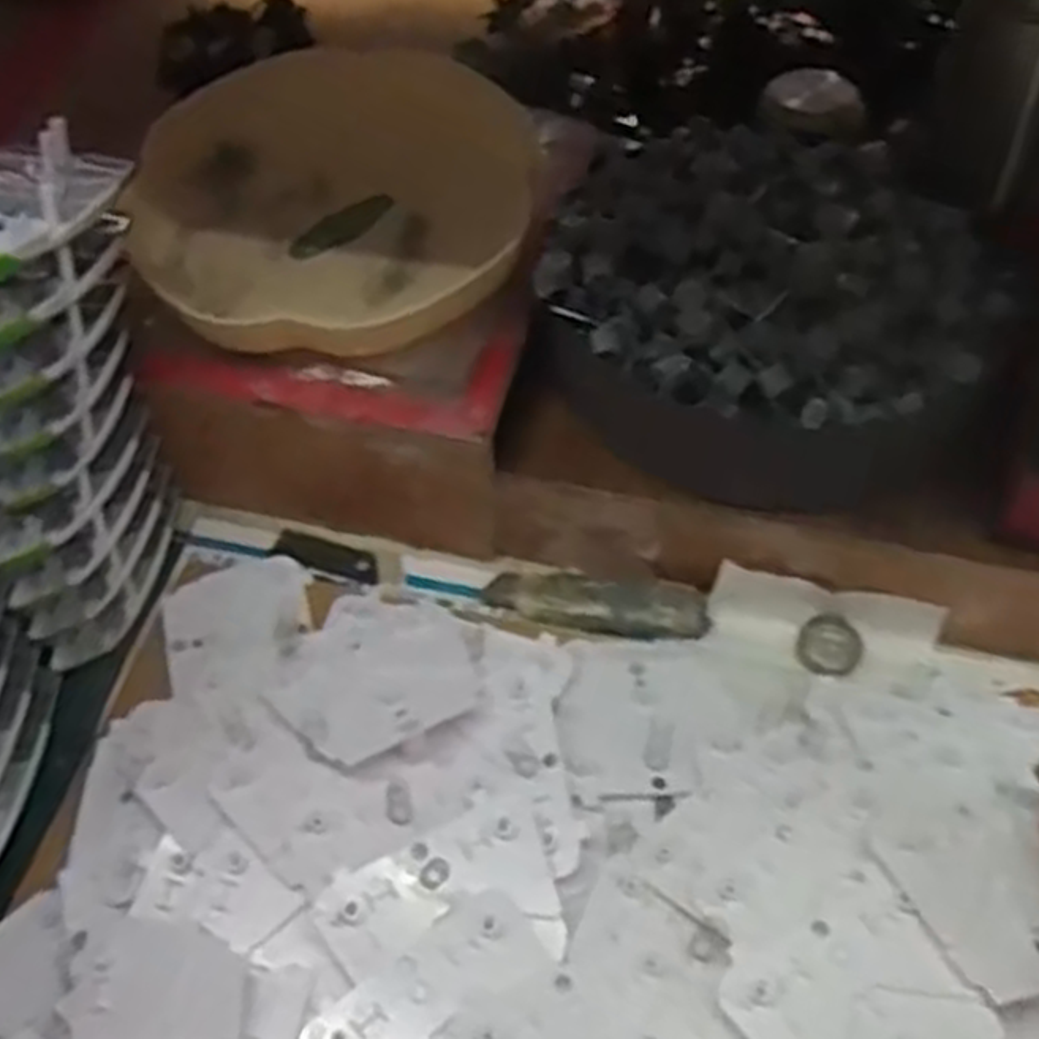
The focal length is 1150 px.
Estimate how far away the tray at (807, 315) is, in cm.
53.8
